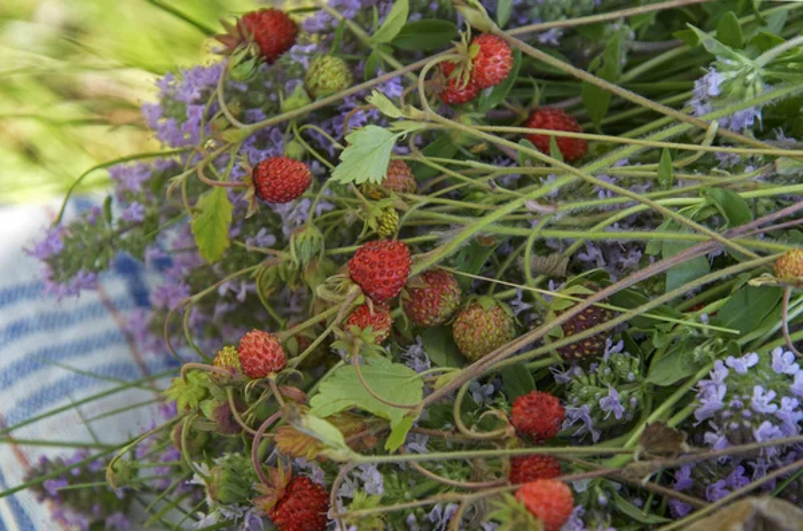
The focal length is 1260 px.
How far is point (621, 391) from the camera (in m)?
0.255
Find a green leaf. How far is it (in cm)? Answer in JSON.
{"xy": [379, 384], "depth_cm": 24.9}
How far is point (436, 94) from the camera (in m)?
0.285
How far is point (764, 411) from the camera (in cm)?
23.8
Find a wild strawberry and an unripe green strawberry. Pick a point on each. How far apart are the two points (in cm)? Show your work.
Wild strawberry: at (261, 34), depth ~ 29.7 cm
Unripe green strawberry: at (483, 328), depth ~ 26.2 cm
Offset across the image ~ 8.4 cm
Depth offset = 29.7 - 26.2 = 3.5 cm
Straight-line distance = sqrt(offset across the image**2 + depth offset**2) = sqrt(8.4**2 + 3.5**2) = 9.1 cm
